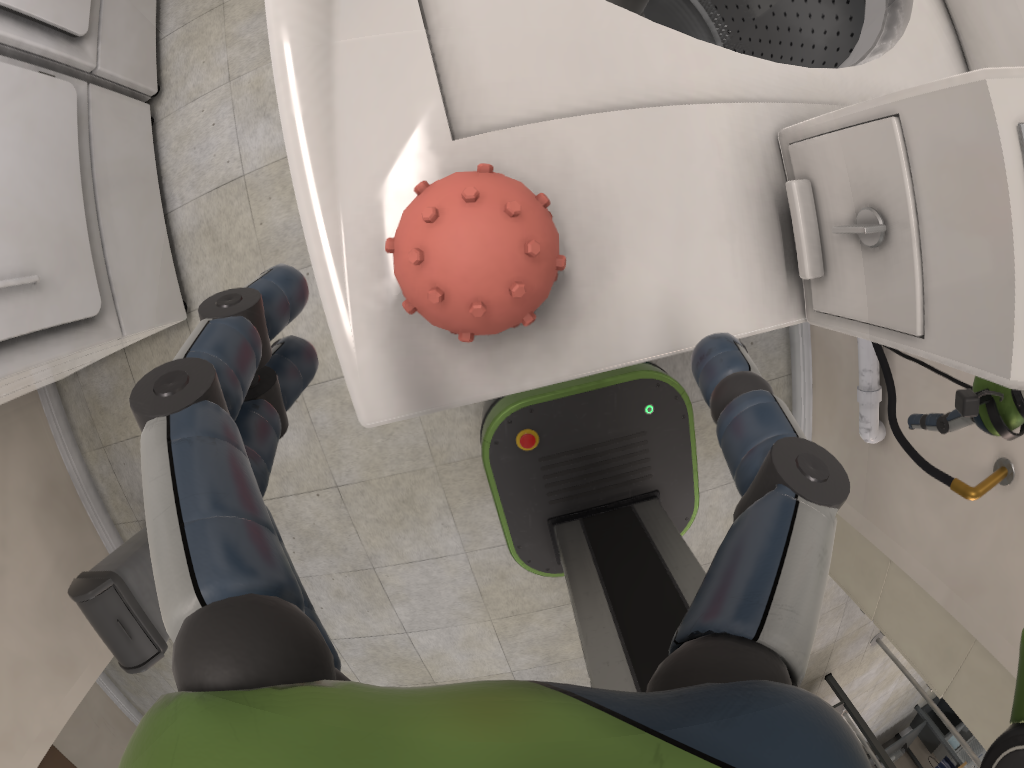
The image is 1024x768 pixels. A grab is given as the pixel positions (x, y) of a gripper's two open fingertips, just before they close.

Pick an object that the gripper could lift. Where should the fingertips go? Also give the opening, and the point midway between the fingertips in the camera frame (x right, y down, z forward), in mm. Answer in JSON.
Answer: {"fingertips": [[417, 344], [538, 162]], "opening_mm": 89, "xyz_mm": [-14, -52, 175]}

